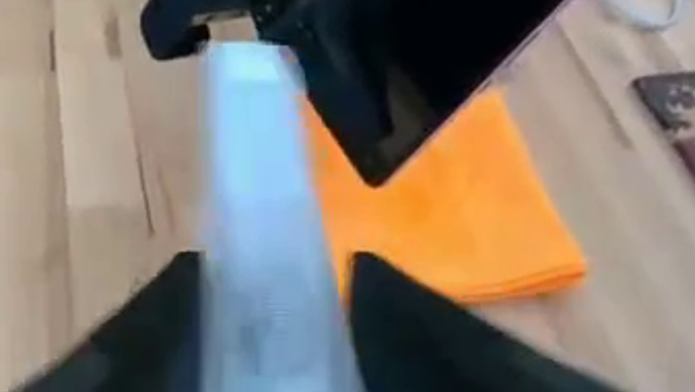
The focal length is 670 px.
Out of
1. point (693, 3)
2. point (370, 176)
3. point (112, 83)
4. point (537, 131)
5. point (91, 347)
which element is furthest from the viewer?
point (693, 3)

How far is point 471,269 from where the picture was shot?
42.0 centimetres

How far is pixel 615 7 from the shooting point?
2.041 feet

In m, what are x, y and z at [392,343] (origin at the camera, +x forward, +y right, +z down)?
(0.086, 0.005, 0.018)

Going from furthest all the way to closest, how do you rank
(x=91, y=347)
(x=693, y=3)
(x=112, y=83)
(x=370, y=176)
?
(x=693, y=3), (x=112, y=83), (x=370, y=176), (x=91, y=347)

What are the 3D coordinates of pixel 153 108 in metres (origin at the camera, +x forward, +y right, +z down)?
(0.427, -0.129, -0.058)

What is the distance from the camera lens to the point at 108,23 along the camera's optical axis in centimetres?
45.5

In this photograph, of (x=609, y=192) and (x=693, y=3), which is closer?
(x=609, y=192)

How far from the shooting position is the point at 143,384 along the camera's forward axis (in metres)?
0.062

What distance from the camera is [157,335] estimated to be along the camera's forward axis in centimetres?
7.3

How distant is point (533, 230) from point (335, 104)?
164mm

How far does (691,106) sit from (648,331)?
0.207 m

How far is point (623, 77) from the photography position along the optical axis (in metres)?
0.575

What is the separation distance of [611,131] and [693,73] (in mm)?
105

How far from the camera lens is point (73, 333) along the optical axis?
1.103ft

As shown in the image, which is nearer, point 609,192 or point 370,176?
point 370,176

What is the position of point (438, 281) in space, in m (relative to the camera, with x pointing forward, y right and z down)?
(0.411, 0.050, 0.050)

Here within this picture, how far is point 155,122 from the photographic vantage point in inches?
16.60

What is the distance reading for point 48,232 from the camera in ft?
1.181

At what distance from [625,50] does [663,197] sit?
0.144 meters

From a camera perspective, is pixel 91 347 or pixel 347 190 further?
pixel 347 190

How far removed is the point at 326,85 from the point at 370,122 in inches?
1.16

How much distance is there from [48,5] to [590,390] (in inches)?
18.67
